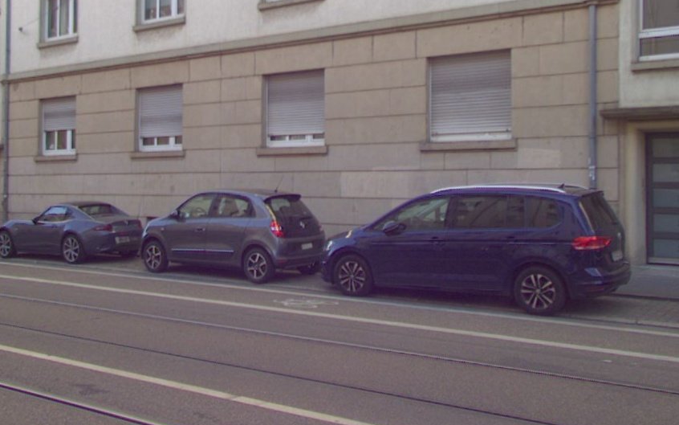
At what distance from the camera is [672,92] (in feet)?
44.5

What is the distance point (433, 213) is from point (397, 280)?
1.74m

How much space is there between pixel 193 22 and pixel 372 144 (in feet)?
19.3

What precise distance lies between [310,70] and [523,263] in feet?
26.5

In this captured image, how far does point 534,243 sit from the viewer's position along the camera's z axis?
1068 cm

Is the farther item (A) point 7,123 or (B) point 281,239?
(A) point 7,123

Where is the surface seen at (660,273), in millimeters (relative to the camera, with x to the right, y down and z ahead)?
(5139, 932, 13639)

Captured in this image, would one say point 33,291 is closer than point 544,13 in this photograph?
Yes

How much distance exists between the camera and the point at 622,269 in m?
10.9

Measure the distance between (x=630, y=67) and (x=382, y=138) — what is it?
480 centimetres

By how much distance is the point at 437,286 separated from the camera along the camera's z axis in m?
11.4

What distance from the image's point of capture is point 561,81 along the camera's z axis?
1443cm

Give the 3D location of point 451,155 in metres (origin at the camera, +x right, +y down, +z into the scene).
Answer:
(2.10, -1.08, 15.59)

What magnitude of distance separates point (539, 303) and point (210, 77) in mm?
10737

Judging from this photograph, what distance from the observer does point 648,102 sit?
1373 centimetres

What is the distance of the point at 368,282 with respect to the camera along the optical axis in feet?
39.2

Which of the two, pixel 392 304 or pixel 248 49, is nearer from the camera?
pixel 392 304

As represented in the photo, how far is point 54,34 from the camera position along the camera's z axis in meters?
22.6

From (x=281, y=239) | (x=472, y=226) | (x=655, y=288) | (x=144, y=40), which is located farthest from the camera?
(x=144, y=40)

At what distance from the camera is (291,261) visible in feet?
44.0

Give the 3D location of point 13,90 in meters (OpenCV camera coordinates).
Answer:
(-9.86, -3.57, 23.16)

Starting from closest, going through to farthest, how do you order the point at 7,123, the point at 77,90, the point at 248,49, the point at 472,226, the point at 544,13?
the point at 472,226 → the point at 544,13 → the point at 248,49 → the point at 77,90 → the point at 7,123

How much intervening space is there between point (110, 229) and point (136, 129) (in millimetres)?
5014
